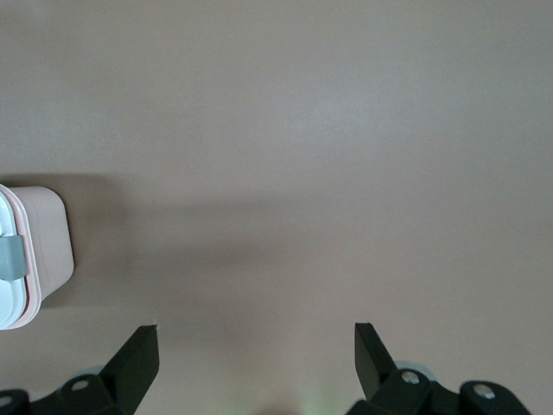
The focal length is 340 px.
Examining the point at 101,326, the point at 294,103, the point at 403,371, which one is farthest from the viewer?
the point at 101,326

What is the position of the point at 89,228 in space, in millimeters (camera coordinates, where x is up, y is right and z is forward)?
(-38, -364, 638)

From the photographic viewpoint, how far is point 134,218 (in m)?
0.63

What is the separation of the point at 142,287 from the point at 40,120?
36.2 centimetres

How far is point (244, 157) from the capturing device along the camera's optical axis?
1.992ft

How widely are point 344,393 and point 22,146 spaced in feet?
2.60

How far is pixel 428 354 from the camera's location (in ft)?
2.17

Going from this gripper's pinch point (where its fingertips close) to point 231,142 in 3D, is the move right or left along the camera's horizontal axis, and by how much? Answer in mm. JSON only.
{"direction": "left", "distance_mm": 75}

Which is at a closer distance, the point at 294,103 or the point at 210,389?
the point at 294,103

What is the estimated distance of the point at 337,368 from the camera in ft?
2.21

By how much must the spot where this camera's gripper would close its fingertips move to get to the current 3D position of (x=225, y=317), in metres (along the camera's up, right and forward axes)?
(-0.156, -0.095, 0.498)

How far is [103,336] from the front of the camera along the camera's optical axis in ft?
2.22

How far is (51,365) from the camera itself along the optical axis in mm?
691

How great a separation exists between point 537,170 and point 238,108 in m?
0.55

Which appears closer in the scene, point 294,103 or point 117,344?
point 294,103

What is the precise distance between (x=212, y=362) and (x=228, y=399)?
8.9 cm

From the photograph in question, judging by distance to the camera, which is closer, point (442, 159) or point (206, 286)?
point (442, 159)

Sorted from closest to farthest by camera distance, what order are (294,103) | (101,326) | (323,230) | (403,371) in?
(403,371)
(294,103)
(323,230)
(101,326)

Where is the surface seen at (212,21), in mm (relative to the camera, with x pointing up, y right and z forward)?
(321, -112, 568)

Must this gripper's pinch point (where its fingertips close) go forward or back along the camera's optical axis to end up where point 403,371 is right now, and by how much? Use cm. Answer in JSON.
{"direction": "back", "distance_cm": 5.6}

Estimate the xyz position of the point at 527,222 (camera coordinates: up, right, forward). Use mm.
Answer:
(-25, 459, 611)

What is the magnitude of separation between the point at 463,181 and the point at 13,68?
2.732 ft

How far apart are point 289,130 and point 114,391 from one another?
52.7cm

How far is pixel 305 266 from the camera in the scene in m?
0.64

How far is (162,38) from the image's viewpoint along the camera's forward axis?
576 mm

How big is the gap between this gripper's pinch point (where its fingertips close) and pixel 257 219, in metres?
0.47

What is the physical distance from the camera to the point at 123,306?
2.176 ft
